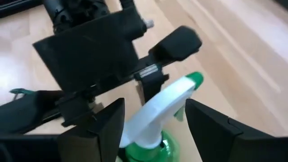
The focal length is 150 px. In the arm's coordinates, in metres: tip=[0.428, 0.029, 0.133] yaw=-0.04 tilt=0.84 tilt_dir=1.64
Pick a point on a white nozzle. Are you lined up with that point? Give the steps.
White nozzle: pixel (155, 112)
Where the gripper would land if lowered vertically: (157, 105)
Offset right in the picture ≈ -0.002 m
Offset up in the picture ≈ -0.007 m
Picture right, in the arm's axes = (cos(yaw), sin(yaw)) = (cos(-0.04), sin(-0.04)) = (0.999, -0.040)
Picture up, in the arm's axes = (-sin(yaw), cos(yaw)) = (0.040, 0.999)
Move = offset right × picture right + offset up × picture up = -0.002 × (0.999, -0.040) + (-0.007) × (0.040, 0.999) = (-0.002, -0.007) m
Target = tip + move = (0.428, 0.029) + (-0.002, -0.007) = (0.426, 0.022) m
Distance to move = √((-0.002)² + (-0.007)²) = 0.007 m
Lined up (within 0.02 m)? 0.007 < 0.02, so yes
